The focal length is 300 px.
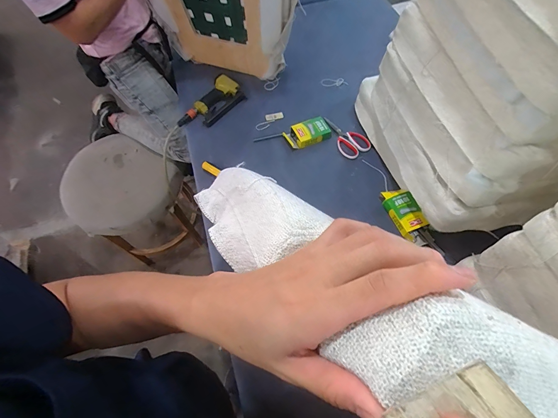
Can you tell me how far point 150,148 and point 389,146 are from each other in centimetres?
94.5

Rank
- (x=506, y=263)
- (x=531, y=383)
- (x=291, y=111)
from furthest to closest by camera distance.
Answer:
(x=291, y=111) → (x=506, y=263) → (x=531, y=383)

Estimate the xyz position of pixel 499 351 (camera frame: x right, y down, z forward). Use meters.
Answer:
(0.116, 0.075, 0.155)

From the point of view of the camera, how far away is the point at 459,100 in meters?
0.62

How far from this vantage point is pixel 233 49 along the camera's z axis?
42.59 inches

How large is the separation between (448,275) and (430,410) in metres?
0.06

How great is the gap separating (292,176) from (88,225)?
81.5 centimetres

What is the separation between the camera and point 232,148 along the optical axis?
1022 millimetres

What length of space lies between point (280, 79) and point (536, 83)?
2.758ft

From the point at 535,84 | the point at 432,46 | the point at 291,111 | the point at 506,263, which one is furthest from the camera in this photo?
the point at 291,111

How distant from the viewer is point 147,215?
1.13 meters

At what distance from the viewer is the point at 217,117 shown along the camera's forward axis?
1075mm

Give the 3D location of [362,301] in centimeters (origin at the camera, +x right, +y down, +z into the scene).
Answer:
(4.7, 5.2, 16.4)

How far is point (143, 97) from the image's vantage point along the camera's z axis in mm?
1044

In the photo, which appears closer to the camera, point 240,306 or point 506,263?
point 240,306

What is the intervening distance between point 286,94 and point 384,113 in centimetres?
41.2

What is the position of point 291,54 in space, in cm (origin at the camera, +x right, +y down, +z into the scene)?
(4.8, -59.7, 113.4)

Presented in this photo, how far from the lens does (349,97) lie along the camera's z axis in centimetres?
111.0

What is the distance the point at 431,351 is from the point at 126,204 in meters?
1.20

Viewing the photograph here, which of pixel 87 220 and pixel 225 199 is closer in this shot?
pixel 225 199

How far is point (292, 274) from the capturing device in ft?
0.66

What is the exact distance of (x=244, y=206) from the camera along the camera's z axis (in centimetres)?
34.1

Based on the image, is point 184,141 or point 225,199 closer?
point 225,199
